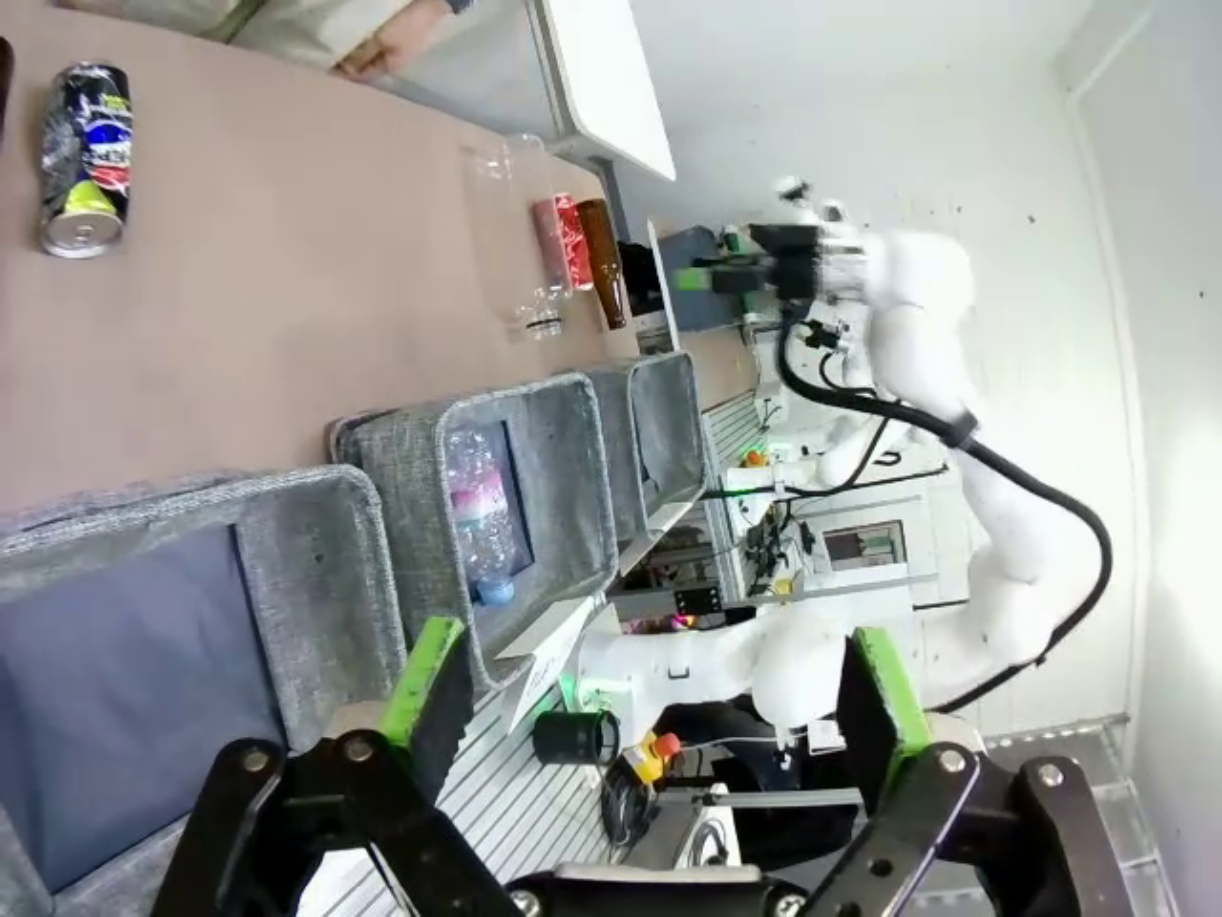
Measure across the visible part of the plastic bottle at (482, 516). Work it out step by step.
True size ≈ 17.2 cm
Edges: (466, 429), (499, 603)
Size in pixels = √((499 − 466)² + (603 − 429)²) = 177 px
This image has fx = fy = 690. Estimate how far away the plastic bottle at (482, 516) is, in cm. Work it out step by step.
Distance from the camera = focal length × true size ÷ size in pixels = 690 × 17.2 ÷ 177 = 67.1 cm
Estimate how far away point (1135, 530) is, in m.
2.554
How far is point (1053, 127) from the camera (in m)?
2.304
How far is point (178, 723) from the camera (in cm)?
33.2
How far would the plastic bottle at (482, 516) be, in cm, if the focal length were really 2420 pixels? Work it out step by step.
Distance from the camera = focal length × true size ÷ size in pixels = 2420 × 17.2 ÷ 177 = 235.2 cm
